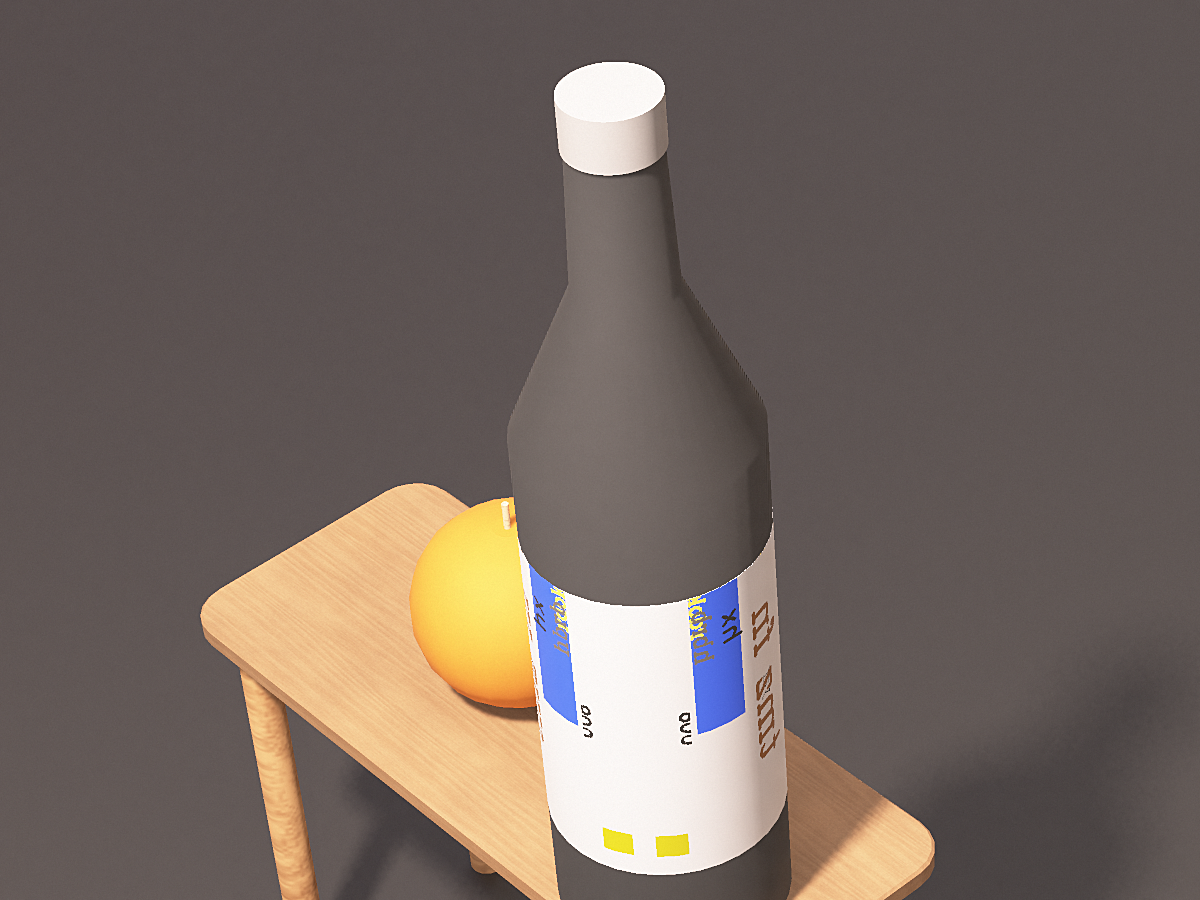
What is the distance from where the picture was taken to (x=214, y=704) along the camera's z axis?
145.4cm

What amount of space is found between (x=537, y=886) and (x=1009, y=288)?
623mm

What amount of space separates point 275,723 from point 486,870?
0.162 meters

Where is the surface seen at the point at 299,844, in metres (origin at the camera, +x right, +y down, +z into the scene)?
(-0.112, 0.148, 1.273)

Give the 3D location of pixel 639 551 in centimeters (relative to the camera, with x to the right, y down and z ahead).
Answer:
(1.1, 2.9, 96.8)

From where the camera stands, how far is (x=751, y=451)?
0.972m

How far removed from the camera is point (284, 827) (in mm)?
1266

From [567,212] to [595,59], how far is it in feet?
2.991

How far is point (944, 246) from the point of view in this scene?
1.677 meters

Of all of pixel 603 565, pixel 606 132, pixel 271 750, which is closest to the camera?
pixel 606 132

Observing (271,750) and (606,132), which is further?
(271,750)

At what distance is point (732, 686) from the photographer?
3.317 ft

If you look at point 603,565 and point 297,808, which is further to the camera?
point 297,808

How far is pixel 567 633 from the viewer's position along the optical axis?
999mm

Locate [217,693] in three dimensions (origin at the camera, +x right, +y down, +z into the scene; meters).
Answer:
(-0.164, 0.104, 1.459)

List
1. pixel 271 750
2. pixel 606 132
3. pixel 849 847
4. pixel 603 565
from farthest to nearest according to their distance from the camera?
1. pixel 271 750
2. pixel 849 847
3. pixel 603 565
4. pixel 606 132

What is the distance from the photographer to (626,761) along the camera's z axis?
40.20 inches

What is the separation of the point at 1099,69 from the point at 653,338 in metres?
0.897

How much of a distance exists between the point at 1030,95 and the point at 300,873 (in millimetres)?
691

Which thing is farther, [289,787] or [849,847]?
[289,787]

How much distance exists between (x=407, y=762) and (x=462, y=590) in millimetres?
66

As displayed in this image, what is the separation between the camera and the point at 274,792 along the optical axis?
1255 millimetres

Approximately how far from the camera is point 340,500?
5.104 ft
